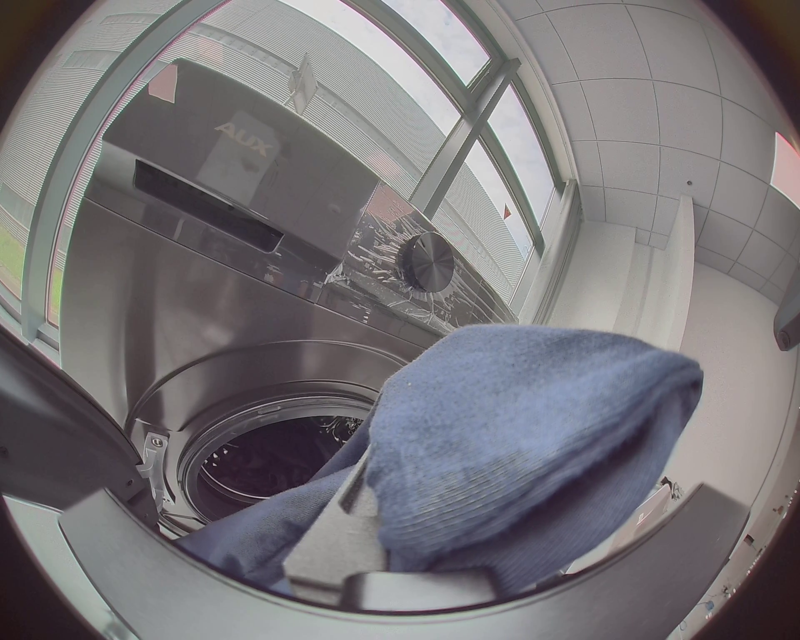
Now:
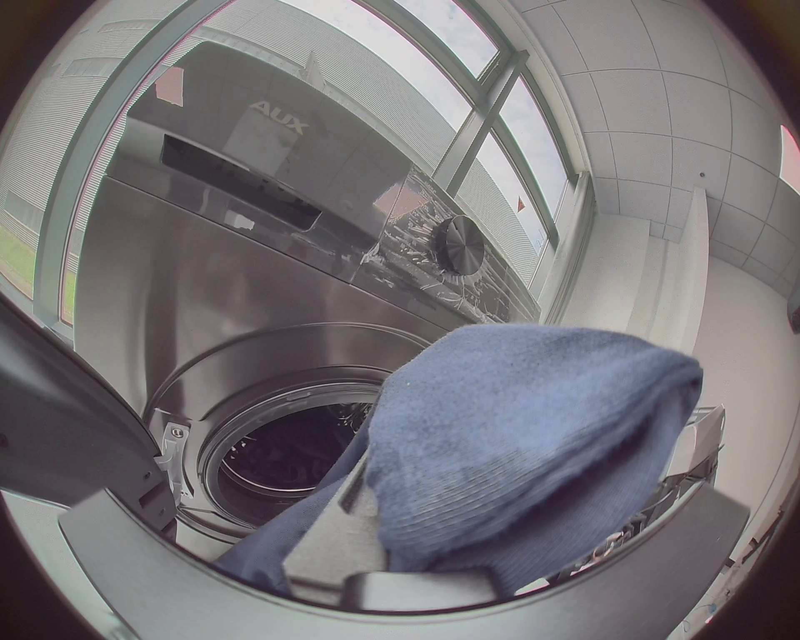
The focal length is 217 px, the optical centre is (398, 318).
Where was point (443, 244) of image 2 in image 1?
[410, 262]
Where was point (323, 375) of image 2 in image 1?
[295, 389]
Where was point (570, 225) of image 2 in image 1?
[556, 232]
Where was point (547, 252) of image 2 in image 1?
[533, 259]
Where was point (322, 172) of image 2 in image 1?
[284, 195]
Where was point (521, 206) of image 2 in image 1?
[508, 213]
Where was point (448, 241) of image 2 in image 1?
[414, 258]
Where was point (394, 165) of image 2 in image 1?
[359, 185]
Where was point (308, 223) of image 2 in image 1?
[272, 245]
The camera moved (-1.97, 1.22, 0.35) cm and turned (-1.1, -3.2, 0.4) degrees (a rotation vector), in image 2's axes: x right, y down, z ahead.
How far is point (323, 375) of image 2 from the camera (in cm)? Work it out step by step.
Same point in image 1: (295, 389)
Lens distortion: too large to triangulate
Depth ≈ 19.2 cm
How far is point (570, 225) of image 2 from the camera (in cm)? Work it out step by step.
Same point in image 1: (556, 232)
Lens distortion: too large to triangulate
Depth ≈ 166.0 cm
